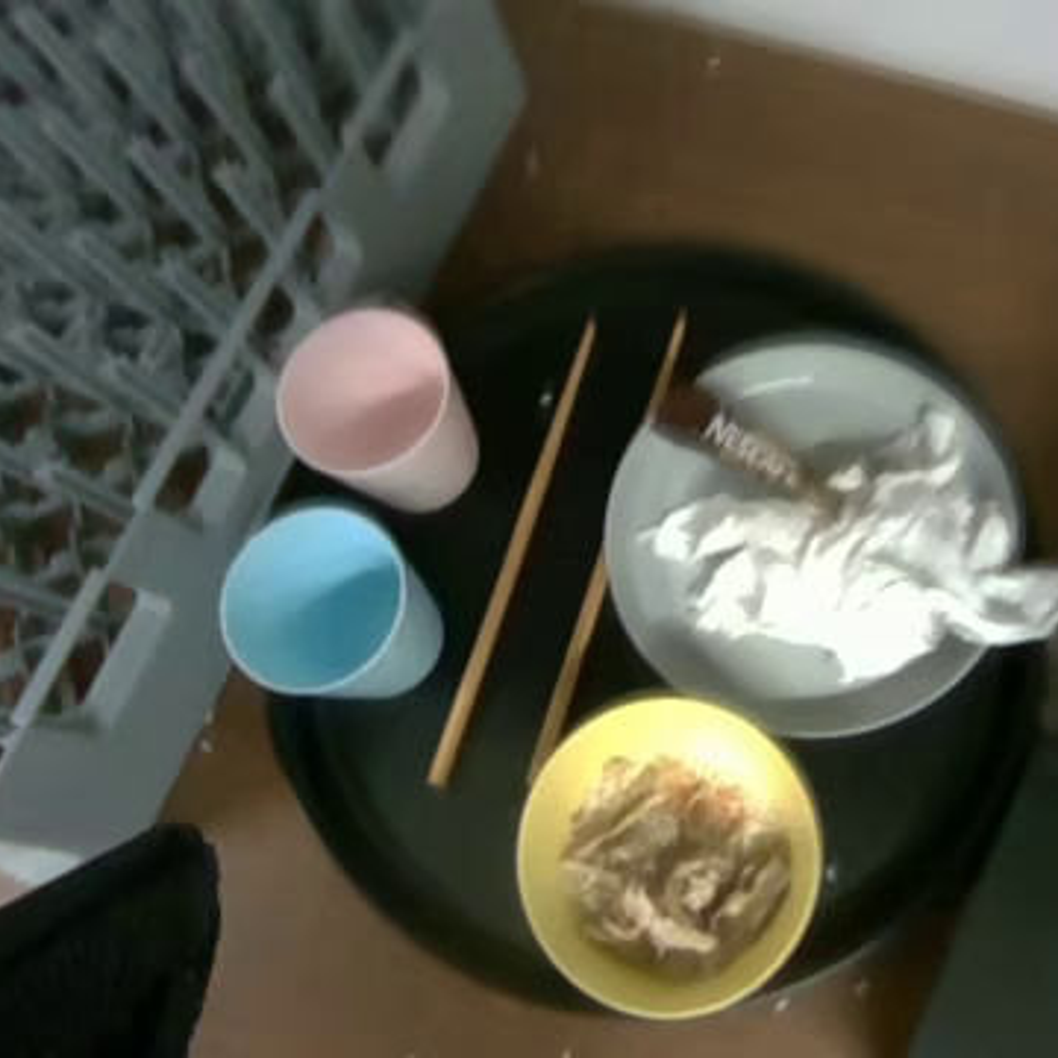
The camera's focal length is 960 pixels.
6 centimeters of clearance, enough for the yellow bowl seen at (683, 730)? Answer: No
Camera distance of the chopstick seen at (571, 386) (centimeters)? Just the number. Answer: 48.8
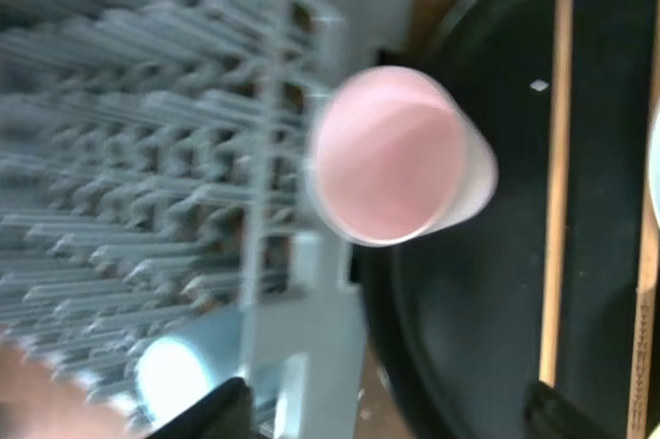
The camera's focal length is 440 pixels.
6.2 centimeters of clearance, enough for the pink cup seen at (404, 173)? Answer: No
Camera distance of the pink cup seen at (404, 173) (centimeters)? Just the number. Answer: 21.6
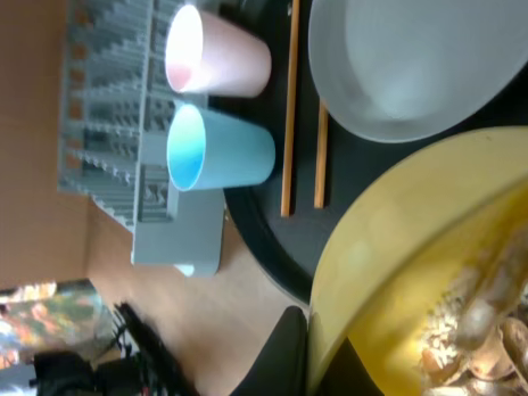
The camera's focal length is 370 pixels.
Camera distance of the pink cup seen at (216, 56) (centimeters)? Just the number. Answer: 32.0
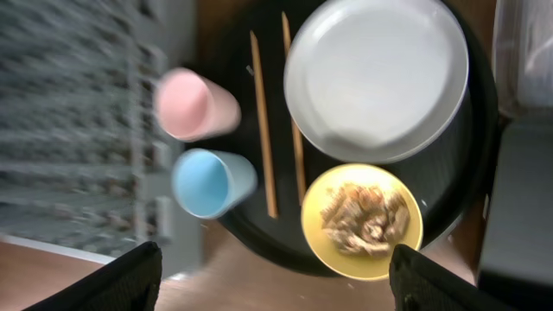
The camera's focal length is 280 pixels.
Camera distance of the chopstick seen at (257, 76) (centimeters)? Just the number. Answer: 36.9
